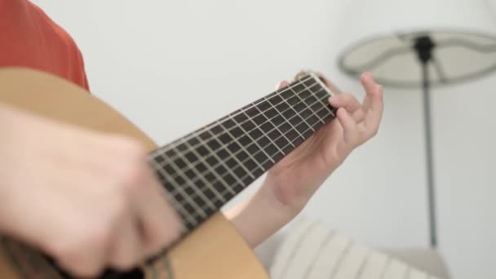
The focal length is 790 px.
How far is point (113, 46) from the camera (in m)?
2.310
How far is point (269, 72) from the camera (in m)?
2.486
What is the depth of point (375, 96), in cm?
165.1
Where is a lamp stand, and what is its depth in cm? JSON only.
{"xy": [425, 59], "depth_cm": 244.4}
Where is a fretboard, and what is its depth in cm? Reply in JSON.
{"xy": [238, 148], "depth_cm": 129.3}
